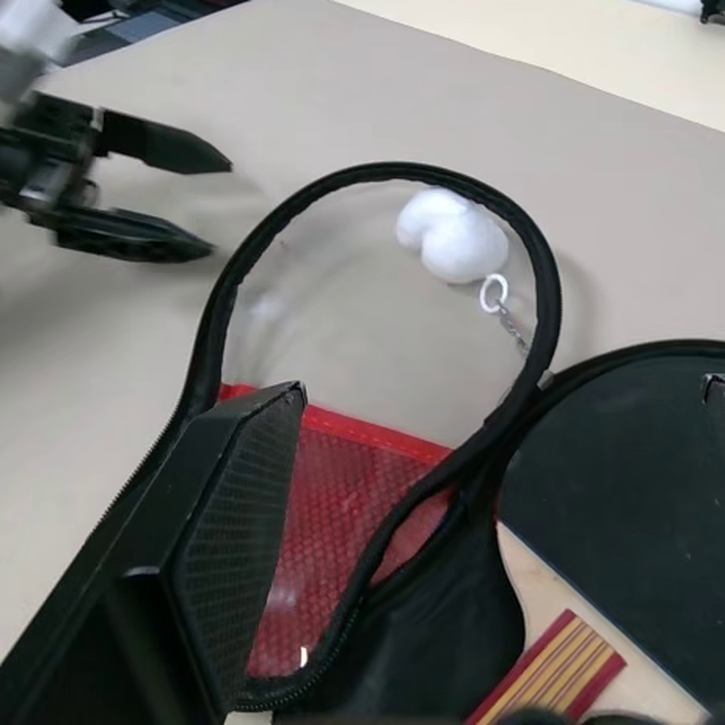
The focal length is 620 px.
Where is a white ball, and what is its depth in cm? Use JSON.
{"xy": [459, 242], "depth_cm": 32.7}
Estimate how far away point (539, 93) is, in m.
0.51
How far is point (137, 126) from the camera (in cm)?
34.6
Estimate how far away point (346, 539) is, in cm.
24.1
